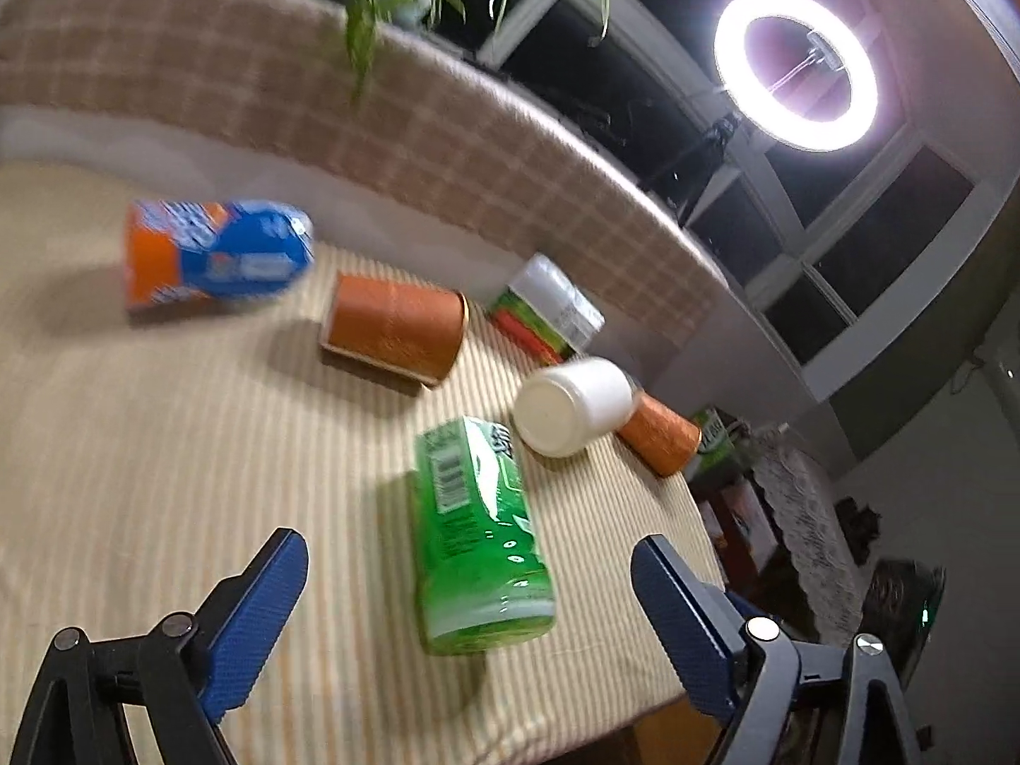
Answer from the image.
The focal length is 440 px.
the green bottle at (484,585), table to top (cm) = 6.6
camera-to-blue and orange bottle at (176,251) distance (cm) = 19.2
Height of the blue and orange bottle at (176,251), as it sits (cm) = 6.6
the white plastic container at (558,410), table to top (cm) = 7.2
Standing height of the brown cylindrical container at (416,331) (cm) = 6.9
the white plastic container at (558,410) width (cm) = 6.6
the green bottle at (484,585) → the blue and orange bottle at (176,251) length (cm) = 24.0
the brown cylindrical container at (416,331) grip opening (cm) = 5.8
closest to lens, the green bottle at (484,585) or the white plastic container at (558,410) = green bottle
